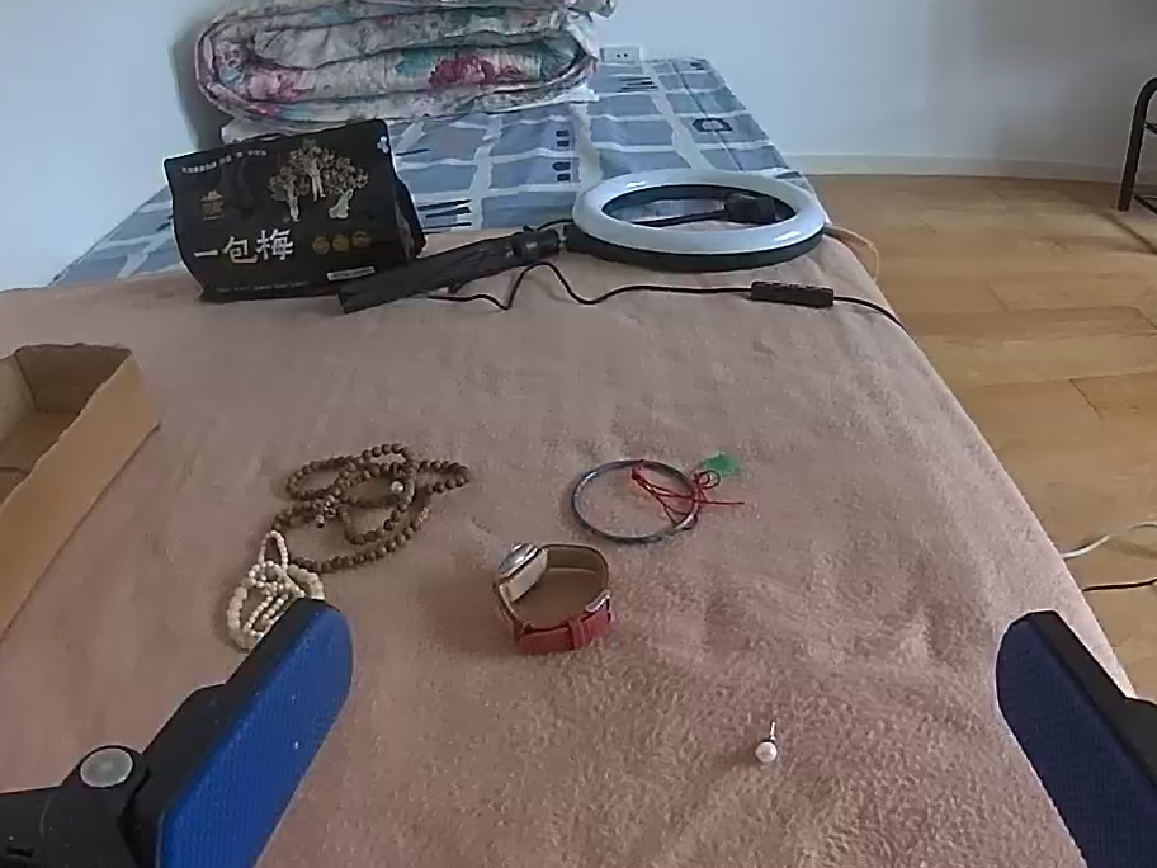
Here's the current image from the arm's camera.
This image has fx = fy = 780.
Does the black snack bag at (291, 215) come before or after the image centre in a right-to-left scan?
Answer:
after
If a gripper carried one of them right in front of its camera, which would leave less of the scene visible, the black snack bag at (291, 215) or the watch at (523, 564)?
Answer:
the black snack bag
